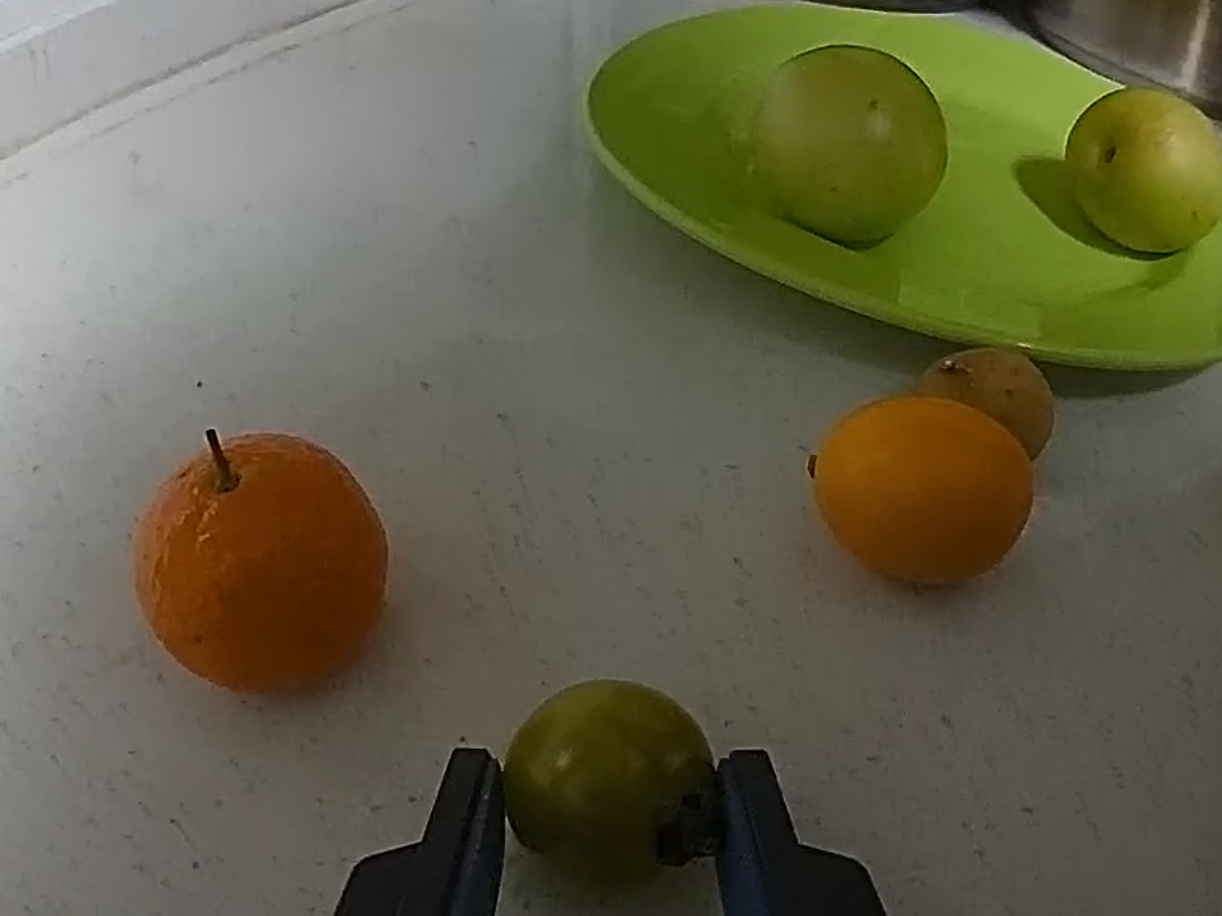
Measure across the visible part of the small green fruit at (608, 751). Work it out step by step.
Actual size: about 2.6 cm
Endpoints: (608, 679), (608, 880)
Size in the image = 880 - 679 = 201 px
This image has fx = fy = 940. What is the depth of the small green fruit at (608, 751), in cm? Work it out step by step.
Distance = focal length * actual size / size in the image = 940 * 2.6 / 201 = 12.2 cm
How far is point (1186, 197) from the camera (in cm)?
20.6
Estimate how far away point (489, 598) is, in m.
0.160
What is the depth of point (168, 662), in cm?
15.0
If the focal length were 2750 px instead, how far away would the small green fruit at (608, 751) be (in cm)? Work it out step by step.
Distance = focal length * actual size / size in the image = 2750 * 2.6 / 201 = 35.6 cm
